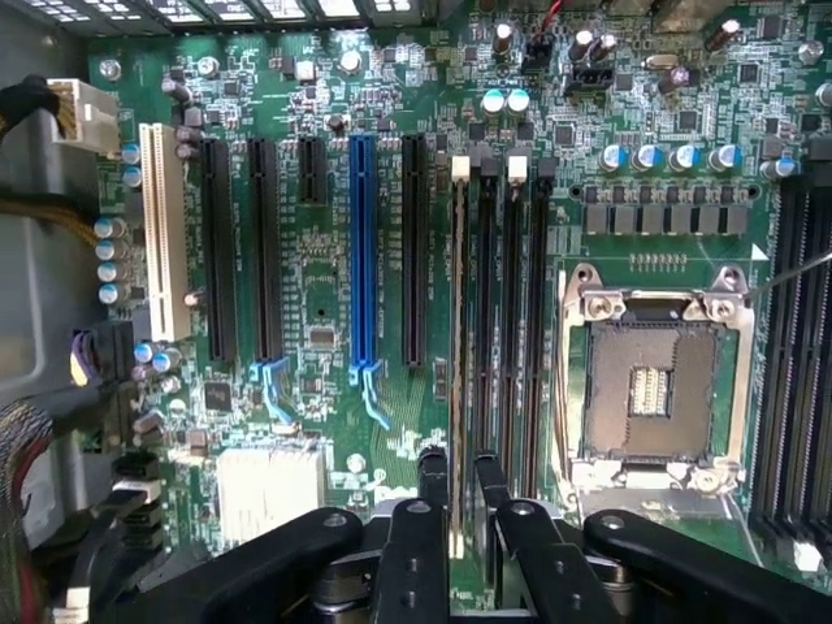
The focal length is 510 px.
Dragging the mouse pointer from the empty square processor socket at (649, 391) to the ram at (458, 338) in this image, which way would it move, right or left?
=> Left.
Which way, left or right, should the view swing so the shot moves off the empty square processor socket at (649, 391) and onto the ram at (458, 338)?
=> Left.
